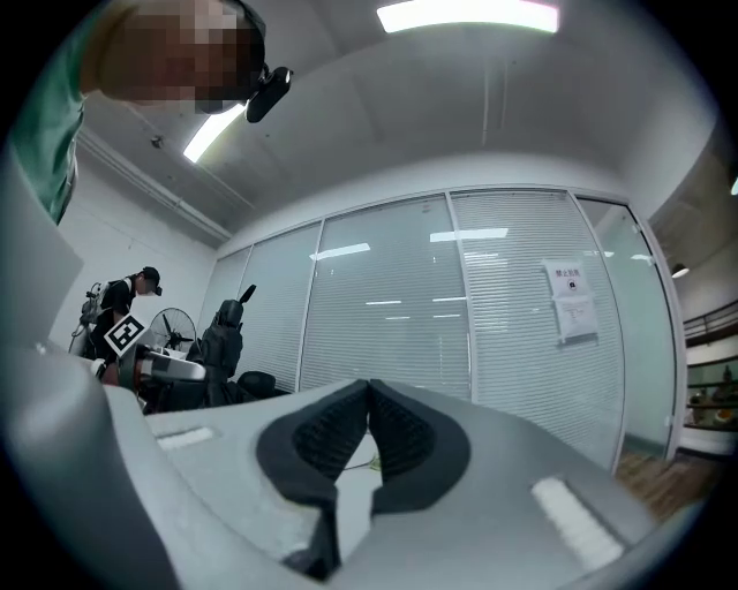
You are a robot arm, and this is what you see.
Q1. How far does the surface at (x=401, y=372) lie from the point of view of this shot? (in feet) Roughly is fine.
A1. 3 feet

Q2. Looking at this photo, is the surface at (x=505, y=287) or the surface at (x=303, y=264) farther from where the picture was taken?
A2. The surface at (x=303, y=264)

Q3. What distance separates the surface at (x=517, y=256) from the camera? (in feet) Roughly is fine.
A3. 3 feet

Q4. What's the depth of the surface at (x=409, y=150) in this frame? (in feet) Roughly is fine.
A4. 5 feet

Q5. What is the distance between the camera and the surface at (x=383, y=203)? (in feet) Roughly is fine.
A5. 5 feet

